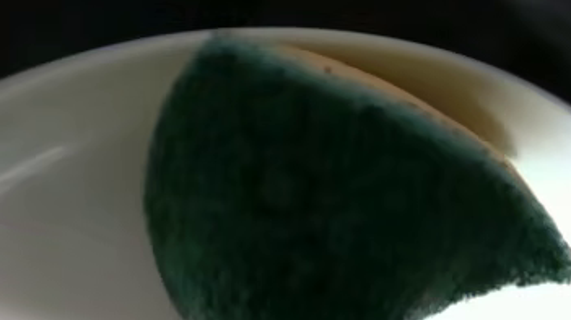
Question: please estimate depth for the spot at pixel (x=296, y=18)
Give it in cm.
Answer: 9.0

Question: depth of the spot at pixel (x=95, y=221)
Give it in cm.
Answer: 9.3

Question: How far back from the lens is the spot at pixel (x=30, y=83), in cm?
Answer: 8.3

